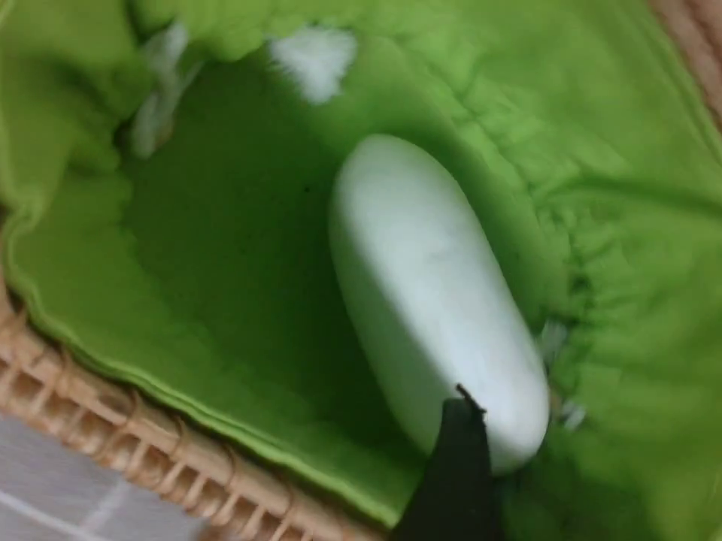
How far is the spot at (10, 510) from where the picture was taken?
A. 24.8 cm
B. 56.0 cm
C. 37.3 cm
A
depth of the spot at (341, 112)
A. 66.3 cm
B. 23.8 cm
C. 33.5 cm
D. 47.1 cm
B
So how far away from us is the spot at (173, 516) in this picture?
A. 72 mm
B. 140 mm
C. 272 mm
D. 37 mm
C
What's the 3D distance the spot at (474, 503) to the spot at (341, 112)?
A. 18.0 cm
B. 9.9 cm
A
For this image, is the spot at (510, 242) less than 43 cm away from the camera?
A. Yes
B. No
A
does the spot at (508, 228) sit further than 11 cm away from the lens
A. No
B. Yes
B
